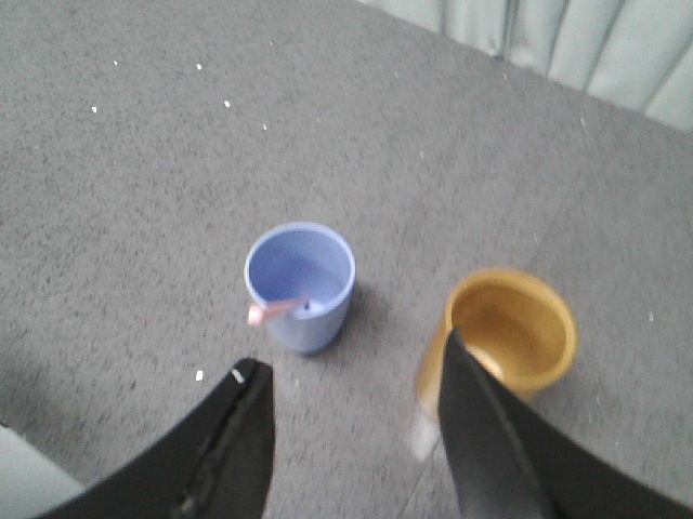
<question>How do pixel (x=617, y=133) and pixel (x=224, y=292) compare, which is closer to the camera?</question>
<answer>Pixel (x=224, y=292).</answer>
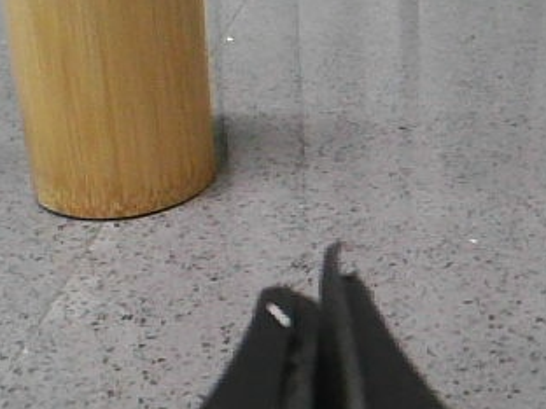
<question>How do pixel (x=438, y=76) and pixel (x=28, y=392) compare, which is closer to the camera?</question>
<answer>Pixel (x=28, y=392).</answer>
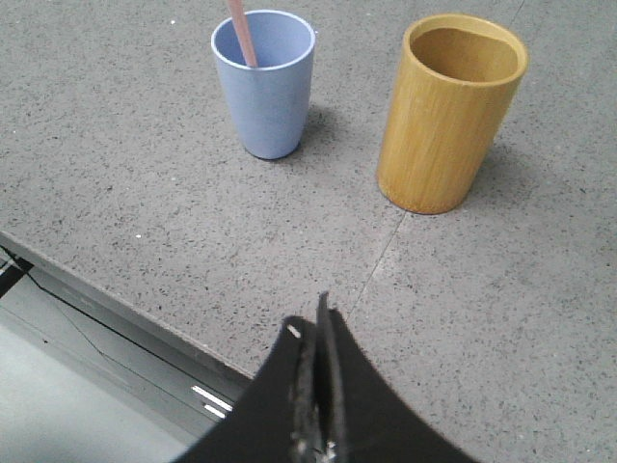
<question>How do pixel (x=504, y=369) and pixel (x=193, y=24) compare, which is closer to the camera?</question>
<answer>Pixel (x=504, y=369).</answer>
